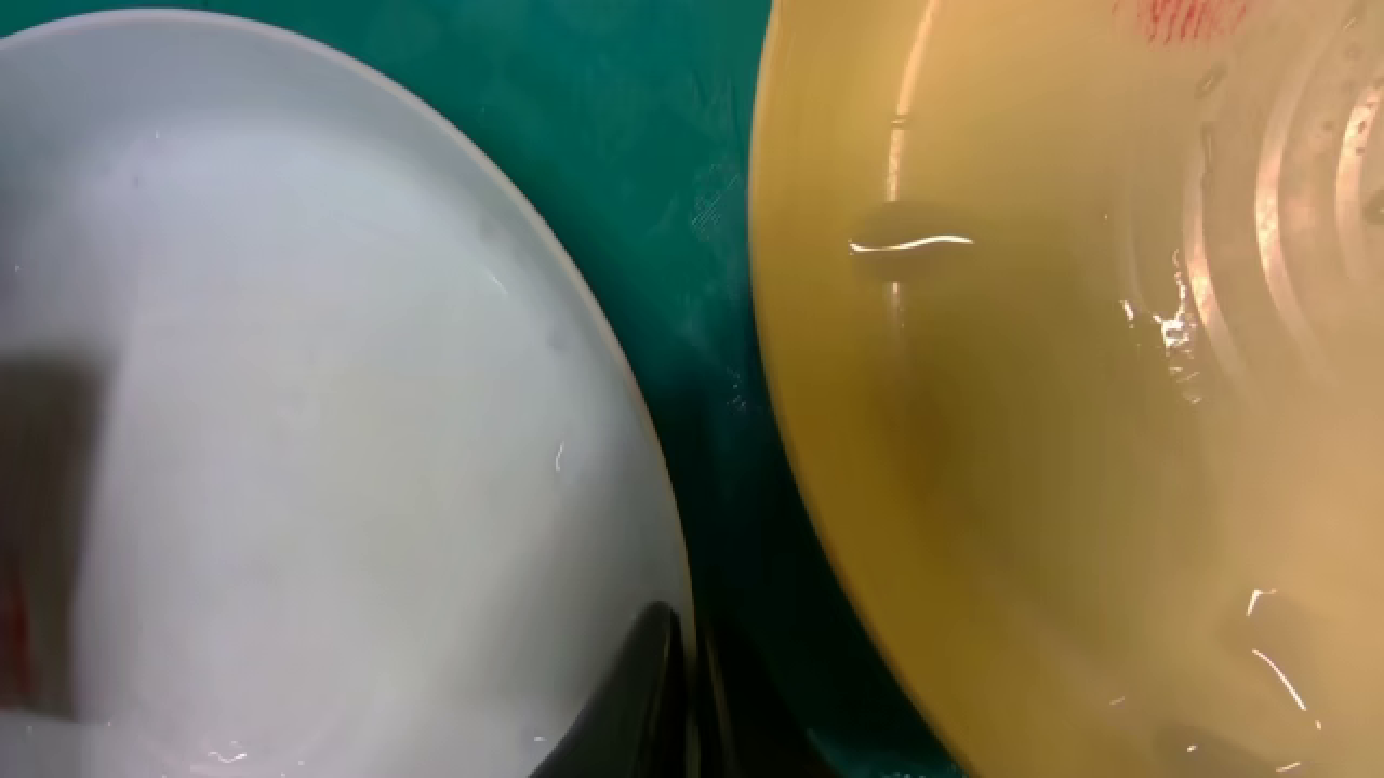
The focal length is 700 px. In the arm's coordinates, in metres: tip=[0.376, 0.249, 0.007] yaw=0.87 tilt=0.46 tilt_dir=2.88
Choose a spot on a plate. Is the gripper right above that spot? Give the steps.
Plate: pixel (377, 552)
Where the gripper would land: (690, 632)
Gap right in the picture ~ -0.050 m
Gap up in the picture ~ 0.009 m
Picture right, in the arm's axes = (cos(yaw), sin(yaw)) = (cos(0.87), sin(0.87)) = (0.645, 0.764)
Picture up, in the arm's axes = (-sin(yaw), cos(yaw)) = (-0.764, 0.645)
Move = gap right * picture right + gap up * picture up = -0.050 * (0.645, 0.764) + 0.009 * (-0.764, 0.645) = (-0.039, -0.032) m
New position = tip + move = (0.376, 0.249) + (-0.039, -0.032) = (0.337, 0.217) m
Distance to move = sqrt((-0.039)**2 + (-0.032)**2) = 0.050 m
Lined up (within 0.02 m)? 0.050 >= 0.02, so no
